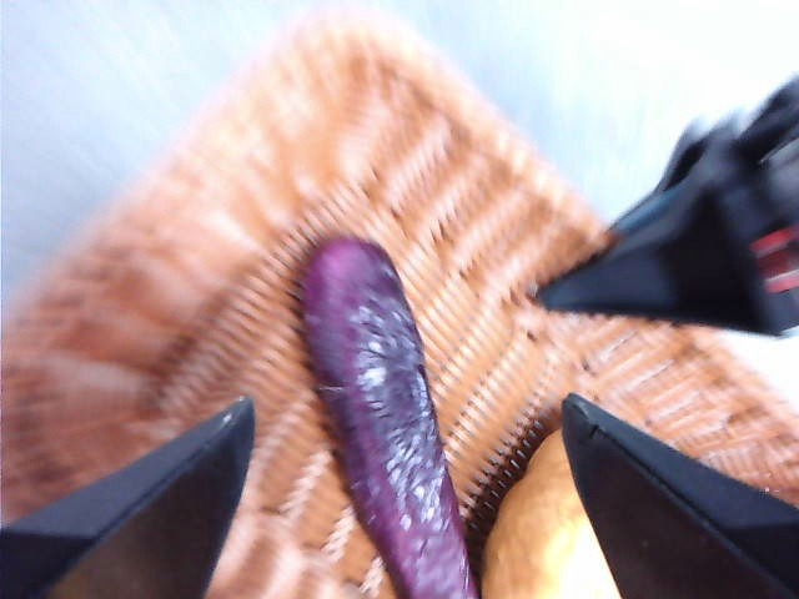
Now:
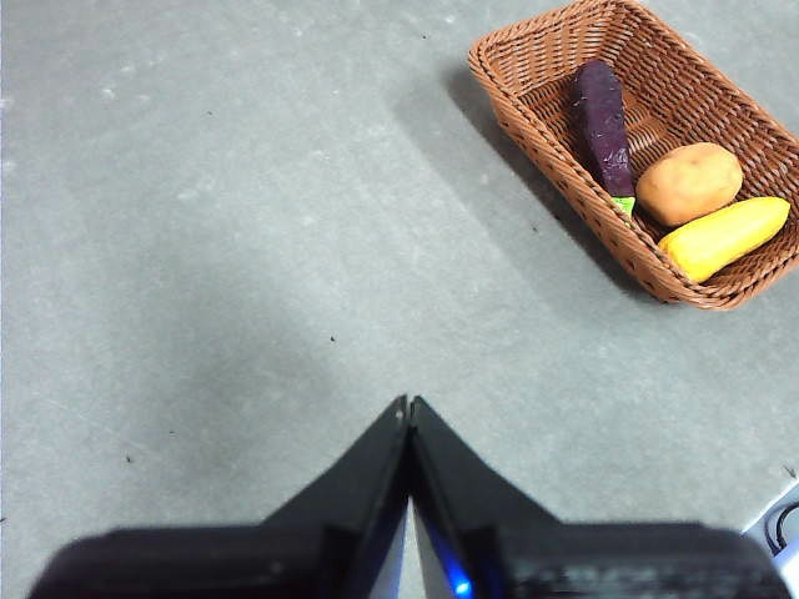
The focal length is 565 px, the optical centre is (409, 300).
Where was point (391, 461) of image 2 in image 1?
on the gripper
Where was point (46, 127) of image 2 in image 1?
out of view
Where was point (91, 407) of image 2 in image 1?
out of view
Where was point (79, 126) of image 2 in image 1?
out of view
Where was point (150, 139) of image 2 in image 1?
out of view
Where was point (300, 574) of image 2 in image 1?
on the gripper
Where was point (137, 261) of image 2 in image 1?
out of view
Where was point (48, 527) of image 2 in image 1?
out of view
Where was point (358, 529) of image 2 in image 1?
on the gripper
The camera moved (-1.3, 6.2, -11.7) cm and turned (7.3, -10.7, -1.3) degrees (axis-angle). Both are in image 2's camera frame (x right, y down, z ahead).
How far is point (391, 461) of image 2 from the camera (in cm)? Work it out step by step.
In image 1: it moves with the camera, so can't triangulate
Estimated depth ≈ 9.9 cm
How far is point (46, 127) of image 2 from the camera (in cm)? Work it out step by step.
In image 1: out of view, so can't triangulate
Estimated depth ≈ 47.2 cm
